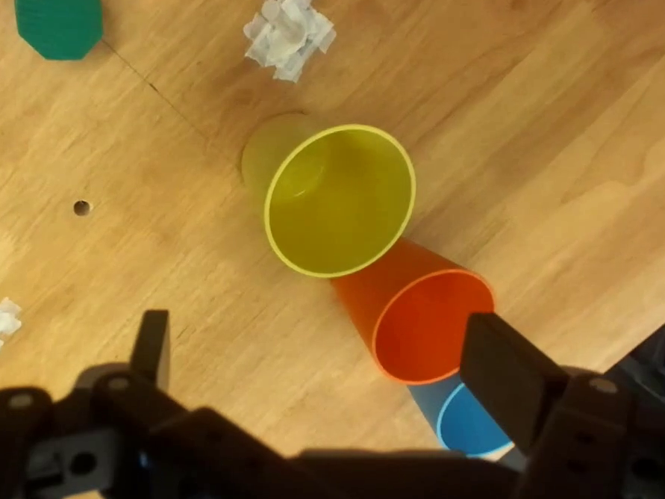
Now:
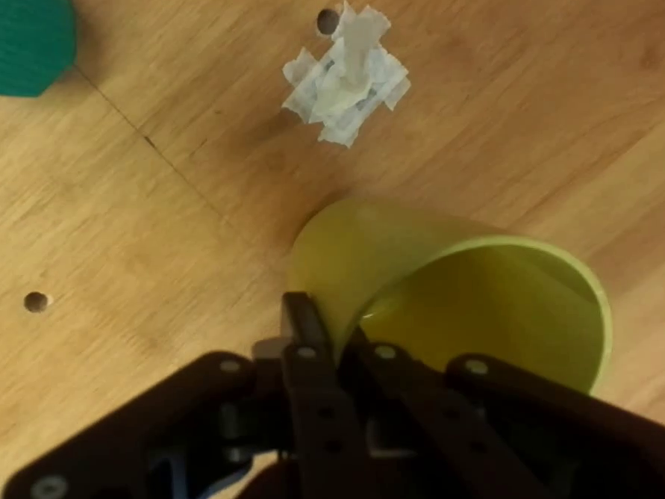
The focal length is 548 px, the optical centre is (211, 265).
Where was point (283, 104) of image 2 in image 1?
[245, 54]
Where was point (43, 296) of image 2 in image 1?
[86, 204]
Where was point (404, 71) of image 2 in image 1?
[331, 24]
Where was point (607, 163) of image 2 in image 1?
[494, 83]
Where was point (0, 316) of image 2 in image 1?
[57, 219]
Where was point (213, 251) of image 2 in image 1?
[204, 165]
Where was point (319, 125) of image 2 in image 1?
[273, 67]
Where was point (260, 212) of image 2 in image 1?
[235, 134]
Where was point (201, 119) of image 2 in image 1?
[188, 69]
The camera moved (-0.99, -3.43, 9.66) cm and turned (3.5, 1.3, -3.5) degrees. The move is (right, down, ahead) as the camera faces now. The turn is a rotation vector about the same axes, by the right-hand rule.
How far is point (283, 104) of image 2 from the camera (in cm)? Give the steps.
In image 1: (245, 54)
Lens distortion: small
Corrected for the turn = (245, 54) rotated by (-3.5, -1.3, 3.5) degrees = (243, 94)
Shift in x = 243 - 283 = -40 px
Pixels from centre = 243 - 211 = 32 px
Depth = (focal length * move right - pixels from centre * move ahead) / shift = (548 * (-0.99) - 32 * 9.66) / (-40) = (-542.52 - 309.12) / (-40) = -851.64 / (-40) = 21.3 cm
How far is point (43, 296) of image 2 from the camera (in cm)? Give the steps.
In image 1: (86, 204)
Lens distortion: small
Corrected for the turn = (86, 204) rotated by (-3.5, -1.3, 3.5) degrees = (77, 230)
Shift in y = 230 - 296 = -66 px
Pixels from centre = 230 - 265 = -35 px
Depth = (focal length * move down - pixels from centre * move ahead) / shift = (548 * (-3.43) - (-35) * 9.66) / (-66) = (-1879.64 - (-338.1)) / (-66) = -1541.54 / (-66) = 23.4 cm
